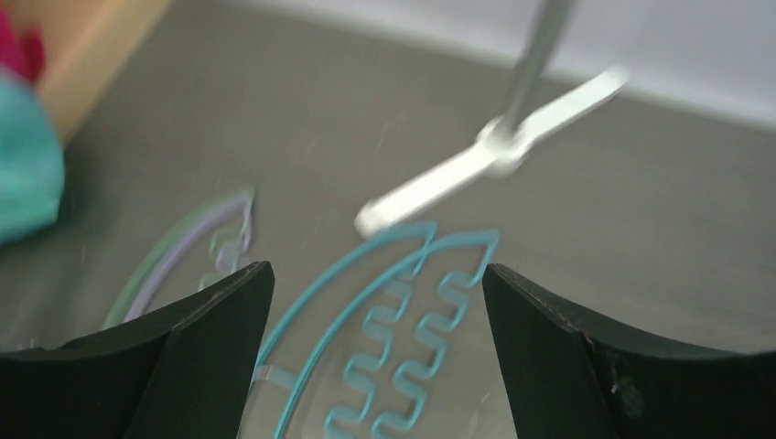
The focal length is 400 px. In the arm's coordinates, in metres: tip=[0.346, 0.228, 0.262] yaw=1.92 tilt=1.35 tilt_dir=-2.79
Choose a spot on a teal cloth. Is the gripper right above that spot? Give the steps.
Teal cloth: at (30, 148)
Spot straight below the gripper: (381, 364)
Error right in the image ≈ -0.313 m
Error up in the image ≈ 0.169 m
Image right, in the arm's axes = (cos(yaw), sin(yaw)) = (cos(1.92), sin(1.92)) = (-0.342, 0.940)
Image up, in the arm's axes = (-sin(yaw), cos(yaw)) = (-0.940, -0.342)
Move = error right × image right + error up × image up = -0.313 × (-0.342, 0.940) + 0.169 × (-0.940, -0.342) = (-0.052, -0.352) m
Goal = tip + move = (0.346, 0.228) + (-0.052, -0.352) = (0.294, -0.124) m
Length of the move = √((-0.052)² + (-0.352)²) = 0.356 m
Lined up (within 0.02 m)? 0.356 ≥ 0.02, so no
